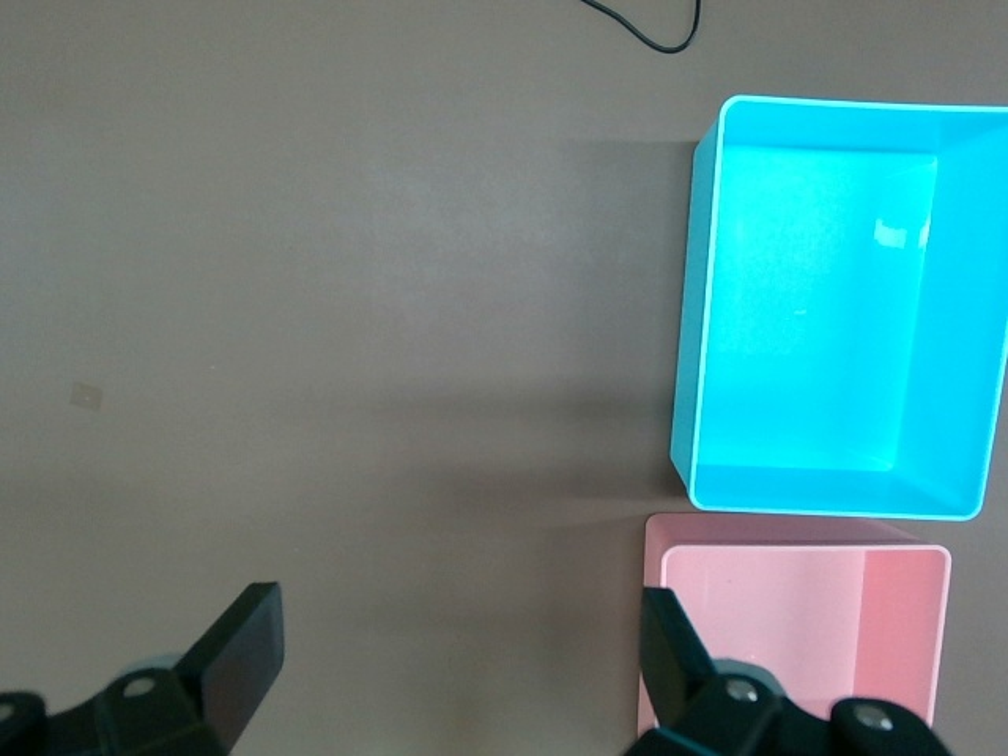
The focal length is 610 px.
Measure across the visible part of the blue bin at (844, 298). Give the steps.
Actual span ≈ 31.9 cm
Edges: (833, 514), (852, 103)
Apparent span = √((852 - 833)² + (514 - 103)²) = 411 px
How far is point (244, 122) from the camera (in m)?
0.550
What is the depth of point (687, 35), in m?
0.537
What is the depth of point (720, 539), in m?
0.512
